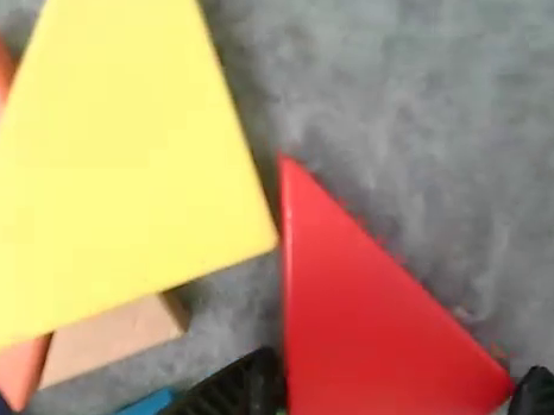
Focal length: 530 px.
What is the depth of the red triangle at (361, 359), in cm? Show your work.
Physical size ≈ 4.3 cm
Edges: (284, 361), (491, 357)
Size in the image = √((491 - 284)² + (361 - 357)²) = 207 px
Distance from the camera = focal length · physical size / size in the image = 530 · 4.3 / 207 = 11.0 cm
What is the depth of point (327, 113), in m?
0.10
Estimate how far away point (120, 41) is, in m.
0.08
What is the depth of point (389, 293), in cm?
10.3
